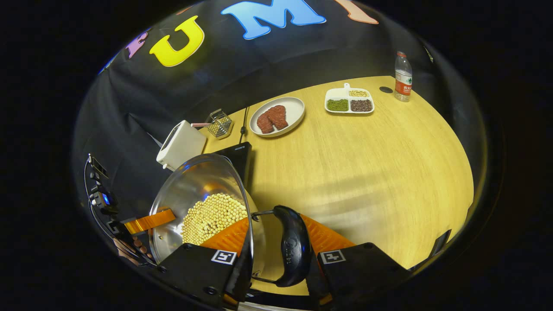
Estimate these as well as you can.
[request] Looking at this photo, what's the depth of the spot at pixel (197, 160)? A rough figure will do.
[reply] 19 cm.
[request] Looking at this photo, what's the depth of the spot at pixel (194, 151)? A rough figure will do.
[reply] 53 cm.
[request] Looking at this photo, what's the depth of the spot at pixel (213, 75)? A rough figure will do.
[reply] 48 cm.
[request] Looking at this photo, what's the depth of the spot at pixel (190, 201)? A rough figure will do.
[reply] 22 cm.
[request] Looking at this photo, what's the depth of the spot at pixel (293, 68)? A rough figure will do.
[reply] 47 cm.
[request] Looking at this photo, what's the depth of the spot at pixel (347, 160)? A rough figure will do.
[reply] 29 cm.
